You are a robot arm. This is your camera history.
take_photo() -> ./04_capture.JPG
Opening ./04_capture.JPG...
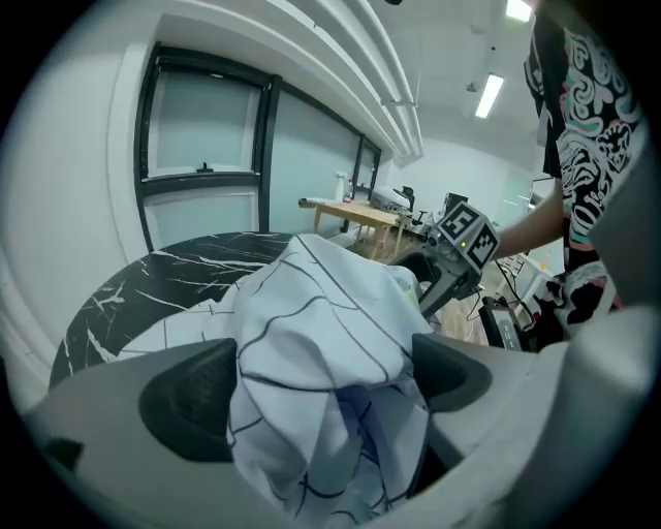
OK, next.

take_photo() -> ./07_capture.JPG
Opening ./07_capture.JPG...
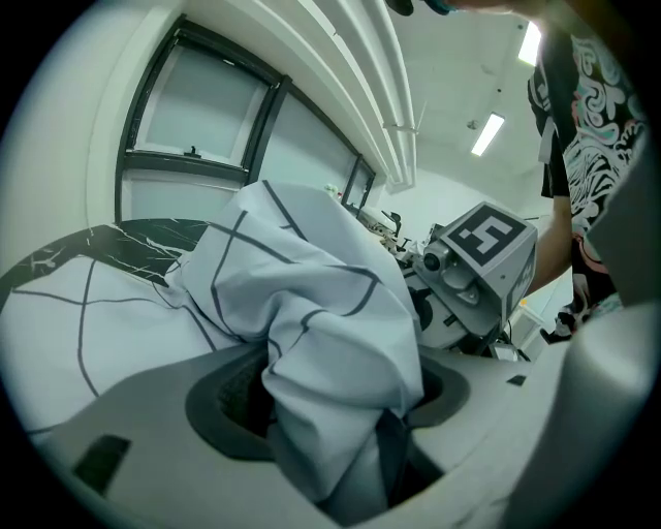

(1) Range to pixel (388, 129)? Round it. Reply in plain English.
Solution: In this image, the depth of pixel (388, 129) is roughly 5 feet.
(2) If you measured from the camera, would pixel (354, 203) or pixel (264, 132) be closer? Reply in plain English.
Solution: Measured from the camera, the closer of pixel (354, 203) and pixel (264, 132) is pixel (264, 132).
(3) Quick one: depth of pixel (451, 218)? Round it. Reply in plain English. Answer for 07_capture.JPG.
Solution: From the lens, pixel (451, 218) is about 10 feet away.
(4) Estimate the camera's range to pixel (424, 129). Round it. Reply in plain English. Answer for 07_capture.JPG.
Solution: The camera depth at pixel (424, 129) is 8 feet.
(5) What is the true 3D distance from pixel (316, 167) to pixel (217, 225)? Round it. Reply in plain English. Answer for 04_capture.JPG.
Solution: Straight-line distance, pixel (316, 167) to pixel (217, 225): 4 feet.
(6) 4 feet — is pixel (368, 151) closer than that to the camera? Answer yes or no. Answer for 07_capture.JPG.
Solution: no
